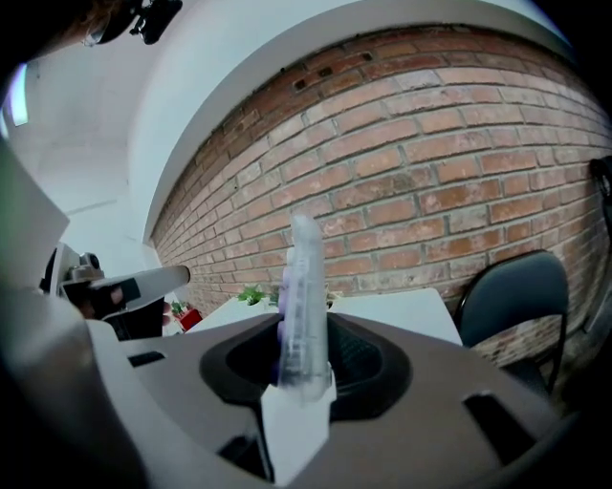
the point at (263, 224) camera range ... 44.9 centimeters
camera-nearest of the point at (367, 122) and the point at (214, 301) ... the point at (367, 122)
lens-to-point at (285, 130) distance ... 32.9 centimeters
camera depth of the point at (343, 148) ... 29.1 centimeters
dist the point at (285, 130) to the point at (263, 224) ... 28.6 centimeters
the point at (362, 202) camera depth ... 31.2 centimeters
the point at (359, 313) z-depth ... 32.1 centimeters
